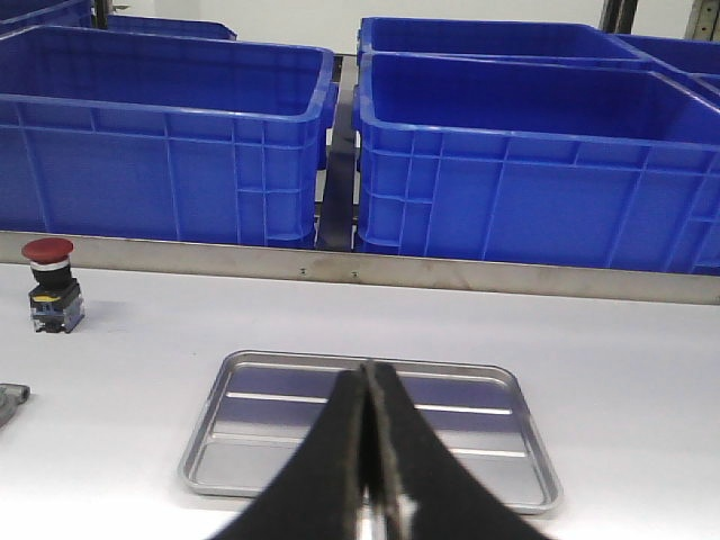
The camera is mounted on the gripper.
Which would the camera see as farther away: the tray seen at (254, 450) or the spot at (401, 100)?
the spot at (401, 100)
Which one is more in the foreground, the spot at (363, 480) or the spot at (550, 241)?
the spot at (363, 480)
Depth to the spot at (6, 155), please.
about 517 mm
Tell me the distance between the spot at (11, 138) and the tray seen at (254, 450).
about 376 mm
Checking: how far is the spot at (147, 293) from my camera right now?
about 518 mm
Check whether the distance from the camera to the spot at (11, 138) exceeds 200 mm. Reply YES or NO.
YES
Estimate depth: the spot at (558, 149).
about 500 mm
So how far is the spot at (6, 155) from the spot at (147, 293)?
about 183 mm
